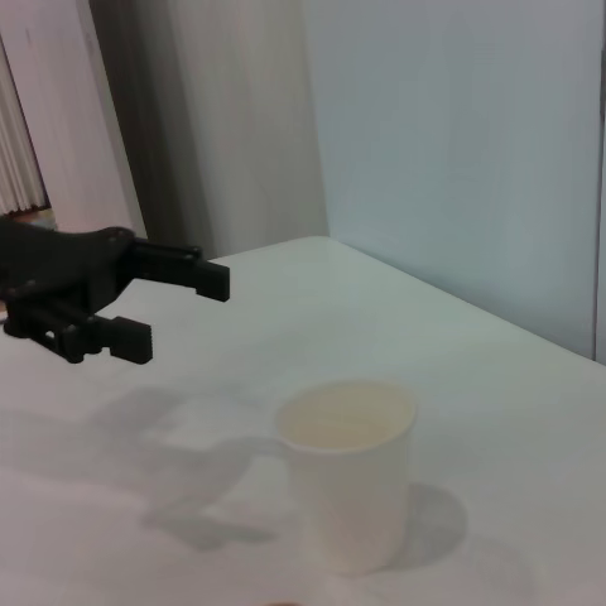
(1) I'm about to grab the cup. How wide is it? Report lengths in inches.
Solution: approx. 2.3 inches
(2) Along its longest axis, how long is the cup? Report lengths in inches.
Solution: approx. 3.9 inches
(3) what is distance of the cup to the camera
Report lengths in inches.
Solution: approx. 14.5 inches
